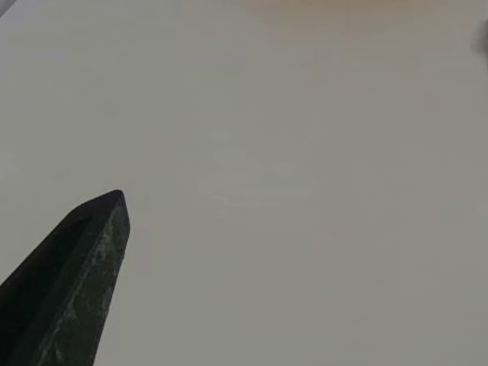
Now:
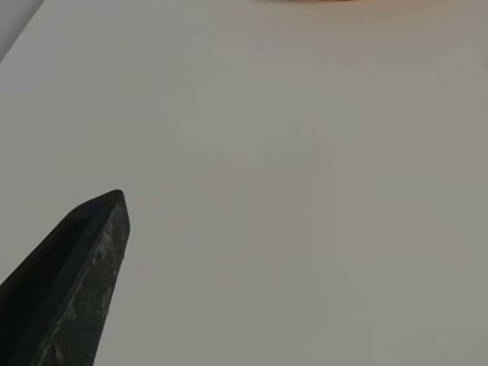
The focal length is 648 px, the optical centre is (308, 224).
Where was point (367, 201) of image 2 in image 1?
[351, 169]
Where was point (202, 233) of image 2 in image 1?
[180, 199]
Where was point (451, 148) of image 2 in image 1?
[436, 122]
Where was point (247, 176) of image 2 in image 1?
[228, 147]
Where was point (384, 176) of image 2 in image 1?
[368, 147]
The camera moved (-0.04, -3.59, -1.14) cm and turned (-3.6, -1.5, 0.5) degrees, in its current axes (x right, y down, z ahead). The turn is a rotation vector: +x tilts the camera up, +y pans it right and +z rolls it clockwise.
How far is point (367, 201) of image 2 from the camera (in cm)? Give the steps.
Same point in image 1: (351, 169)
Lens distortion: small
Corrected for the turn = (351, 169) rotated by (3.6, 1.5, -0.5) degrees = (368, 127)
Parallax in y = 127 − 201 = -74 px
Pixels from centre = 127 − 224 = -97 px
Depth = (focal length × move down − pixels from centre × move ahead) ÷ parallax = (648 × (-3.59) − (-97) × (-1.14)) ÷ (-74) = (-2326.32 − 110.58) ÷ (-74) = -2436.9 ÷ (-74) = 32.9 cm
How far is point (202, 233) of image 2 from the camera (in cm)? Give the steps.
Same point in image 1: (180, 199)
Lens distortion: small
Corrected for the turn = (180, 199) rotated by (3.6, 1.5, -0.5) degrees = (197, 159)
Parallax in y = 159 − 233 = -74 px
Pixels from centre = 159 − 224 = -65 px
Depth = (focal length × move down − pixels from centre × move ahead) ÷ parallax = (648 × (-3.59) − (-65) × (-1.14)) ÷ (-74) = (-2326.32 − 74.1) ÷ (-74) = -2400.42 ÷ (-74) = 32.4 cm
